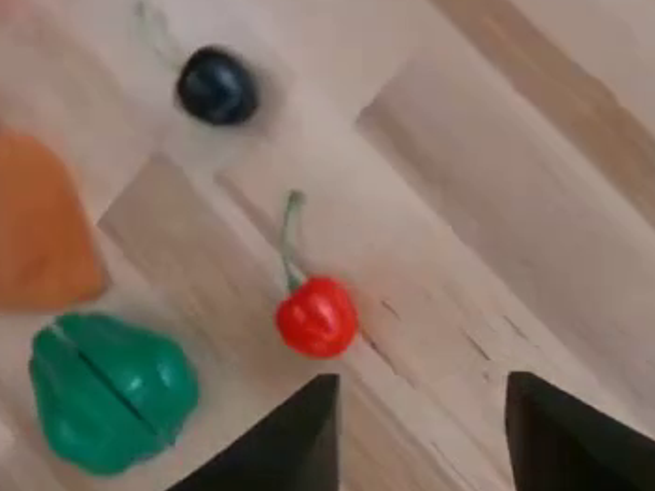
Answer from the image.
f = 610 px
After rotating the image 180 degrees, would the green stem at [297, 193] be shown higher than the green pepper at [111, 370]? Answer: no
Gust hitting the small dark ball at [219, 86] on its centre-facing side: would it move right or left in the photo? Answer: left
A scanner reads this picture one horizontal line at a time, beginning with the top line. Which of the green pepper at [111, 370] or the small dark ball at [219, 86] does it reach first? Answer: the small dark ball
In which direction, leftward or rightward from the camera, would a sideways sweep of the small dark ball at [219, 86] bring it into contact with the green pepper at [111, 370]? Answer: leftward
Answer true or false: the green pepper at [111, 370] is to the left of the green stem at [297, 193]. Answer: true
